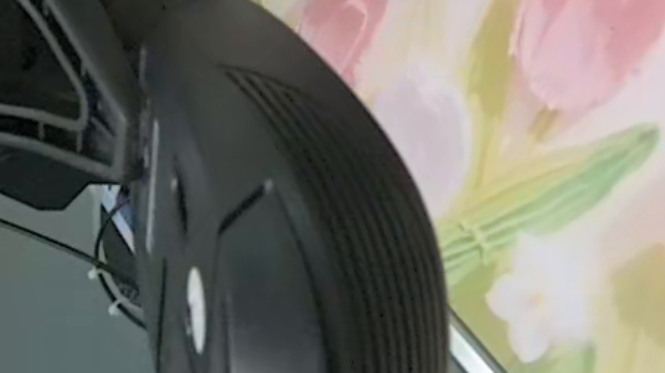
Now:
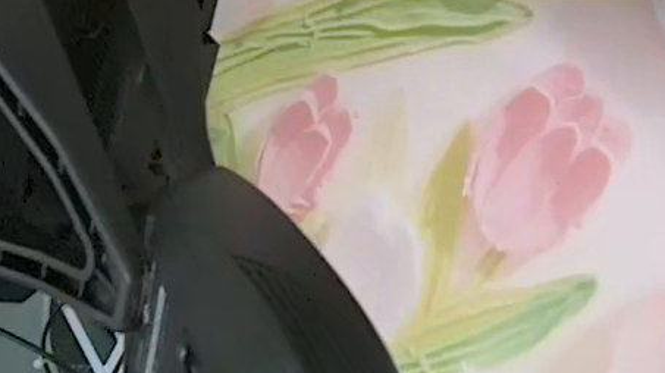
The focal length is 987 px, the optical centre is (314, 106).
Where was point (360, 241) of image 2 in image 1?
[405, 116]
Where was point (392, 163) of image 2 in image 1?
[433, 30]
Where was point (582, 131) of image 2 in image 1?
out of view
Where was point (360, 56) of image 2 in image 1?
out of view
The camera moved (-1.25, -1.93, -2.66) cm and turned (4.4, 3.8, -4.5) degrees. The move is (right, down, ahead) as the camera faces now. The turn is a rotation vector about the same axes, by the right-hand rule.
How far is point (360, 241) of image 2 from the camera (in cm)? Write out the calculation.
In image 1: (405, 116)
Lens distortion: small, but non-square pixels can throw off triangulation
Depth by eye ≈ 45.1 cm
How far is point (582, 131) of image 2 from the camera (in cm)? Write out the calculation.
In image 1: out of view, so can't triangulate
Depth by eye ≈ 38.5 cm
